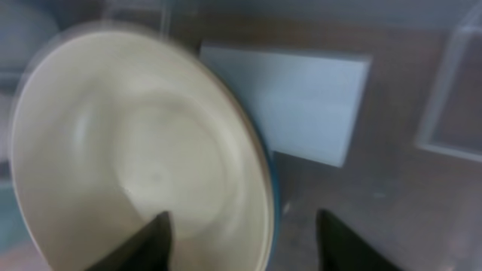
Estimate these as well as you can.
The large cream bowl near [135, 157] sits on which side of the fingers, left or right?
left

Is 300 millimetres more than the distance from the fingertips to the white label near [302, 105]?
yes

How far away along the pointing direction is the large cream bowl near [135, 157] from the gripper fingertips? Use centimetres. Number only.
11.8

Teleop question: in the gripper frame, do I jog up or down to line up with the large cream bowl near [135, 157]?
down

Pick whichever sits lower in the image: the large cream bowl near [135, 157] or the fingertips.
the fingertips

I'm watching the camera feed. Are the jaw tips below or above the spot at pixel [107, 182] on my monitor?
below

